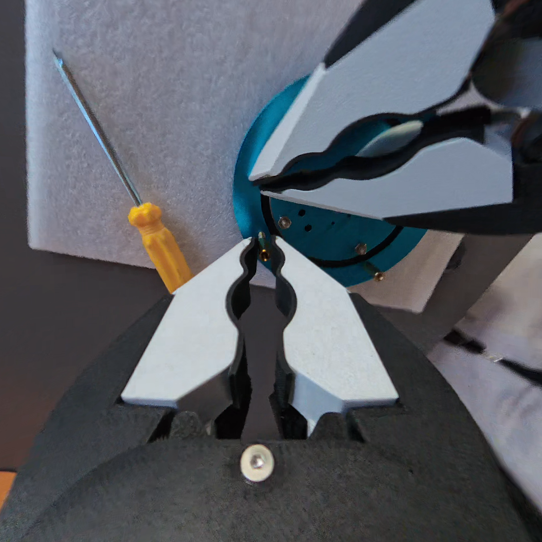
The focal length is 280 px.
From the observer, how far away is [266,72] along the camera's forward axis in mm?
145

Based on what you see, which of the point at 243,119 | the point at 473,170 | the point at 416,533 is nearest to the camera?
the point at 416,533

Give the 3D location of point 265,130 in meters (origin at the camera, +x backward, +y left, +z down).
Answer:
(-0.140, 0.003, -0.070)

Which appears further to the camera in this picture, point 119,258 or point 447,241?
point 447,241

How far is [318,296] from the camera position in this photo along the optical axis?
95 millimetres

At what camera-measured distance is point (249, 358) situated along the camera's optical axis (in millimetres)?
229

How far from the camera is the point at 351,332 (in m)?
0.082

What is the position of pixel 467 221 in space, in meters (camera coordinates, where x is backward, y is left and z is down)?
(-0.101, -0.069, -0.018)

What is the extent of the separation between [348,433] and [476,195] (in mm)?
85

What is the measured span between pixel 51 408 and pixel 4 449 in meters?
0.054

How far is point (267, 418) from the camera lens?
26.4cm

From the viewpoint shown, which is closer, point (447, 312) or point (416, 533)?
point (416, 533)

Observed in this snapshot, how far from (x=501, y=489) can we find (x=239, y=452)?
4.7 cm

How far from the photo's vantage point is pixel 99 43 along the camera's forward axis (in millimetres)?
126

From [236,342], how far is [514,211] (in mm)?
97

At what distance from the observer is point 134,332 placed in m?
0.081

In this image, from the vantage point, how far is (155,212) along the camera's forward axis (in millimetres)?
151

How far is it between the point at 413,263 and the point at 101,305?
22.5 cm

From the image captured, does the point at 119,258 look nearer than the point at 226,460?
No

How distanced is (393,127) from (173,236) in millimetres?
130

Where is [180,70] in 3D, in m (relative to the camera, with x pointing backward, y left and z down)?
(-0.137, 0.045, -0.099)

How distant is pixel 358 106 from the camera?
92 millimetres

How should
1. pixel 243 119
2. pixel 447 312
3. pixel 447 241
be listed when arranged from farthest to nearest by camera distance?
pixel 447 312 > pixel 447 241 > pixel 243 119
